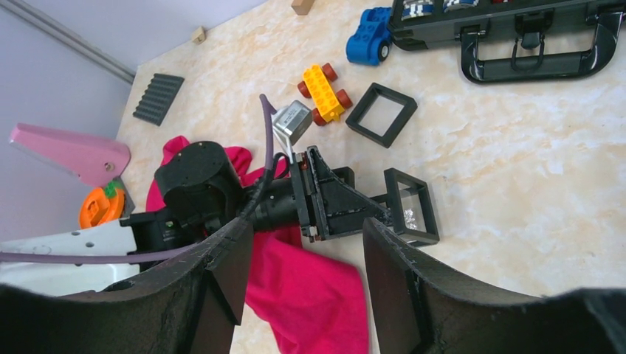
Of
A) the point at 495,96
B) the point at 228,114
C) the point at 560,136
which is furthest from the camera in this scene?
the point at 228,114

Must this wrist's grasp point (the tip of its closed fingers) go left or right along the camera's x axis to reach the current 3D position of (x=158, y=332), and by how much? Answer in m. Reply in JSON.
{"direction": "left", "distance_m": 0.025}

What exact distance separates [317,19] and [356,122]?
256 mm

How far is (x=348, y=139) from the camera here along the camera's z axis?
0.458 metres

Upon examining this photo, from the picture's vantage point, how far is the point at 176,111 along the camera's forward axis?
0.720 meters

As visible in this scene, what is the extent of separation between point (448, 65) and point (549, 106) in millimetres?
130

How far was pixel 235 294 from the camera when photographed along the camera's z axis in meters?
0.115

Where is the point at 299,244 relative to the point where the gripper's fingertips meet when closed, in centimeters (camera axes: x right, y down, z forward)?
(-1.5, 6.9, 28.7)

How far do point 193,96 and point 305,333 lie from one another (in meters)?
0.560

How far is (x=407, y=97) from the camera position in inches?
16.11

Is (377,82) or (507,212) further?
(377,82)

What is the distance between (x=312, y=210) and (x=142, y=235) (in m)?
0.172

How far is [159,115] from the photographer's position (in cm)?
74.4

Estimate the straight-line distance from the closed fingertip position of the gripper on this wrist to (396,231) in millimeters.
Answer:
175

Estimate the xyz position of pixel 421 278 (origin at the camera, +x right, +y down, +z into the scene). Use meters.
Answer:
(0.026, 0.024, 0.077)

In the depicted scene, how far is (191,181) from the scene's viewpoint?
27.8 centimetres

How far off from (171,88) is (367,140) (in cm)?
54.5

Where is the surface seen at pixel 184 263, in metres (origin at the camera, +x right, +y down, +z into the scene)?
(-0.036, 0.024, 0.089)

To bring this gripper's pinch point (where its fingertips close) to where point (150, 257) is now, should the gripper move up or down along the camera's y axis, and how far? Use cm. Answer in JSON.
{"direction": "down", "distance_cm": 5.1}

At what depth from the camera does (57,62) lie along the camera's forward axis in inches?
31.07

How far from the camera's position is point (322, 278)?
38.6 centimetres

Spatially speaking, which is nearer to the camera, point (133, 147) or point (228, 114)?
point (228, 114)

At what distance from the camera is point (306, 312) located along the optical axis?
38.1cm

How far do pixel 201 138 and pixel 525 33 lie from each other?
21.61 inches

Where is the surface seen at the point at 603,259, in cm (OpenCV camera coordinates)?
(25.5, 7.1, 27.7)

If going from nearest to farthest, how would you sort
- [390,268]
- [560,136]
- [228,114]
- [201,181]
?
[390,268]
[201,181]
[560,136]
[228,114]

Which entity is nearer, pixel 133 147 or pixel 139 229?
pixel 139 229
